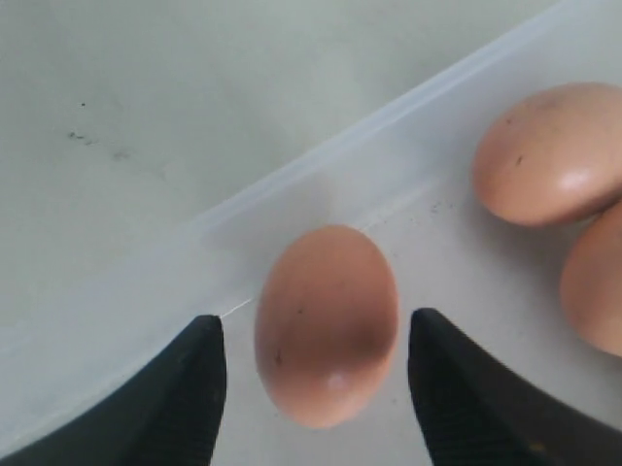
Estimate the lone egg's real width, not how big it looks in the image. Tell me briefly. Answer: I'd put it at 3.9 cm.
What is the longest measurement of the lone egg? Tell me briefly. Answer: I make the lone egg about 5.6 cm.
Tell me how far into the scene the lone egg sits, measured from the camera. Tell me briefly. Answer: Maybe 12.1 cm.
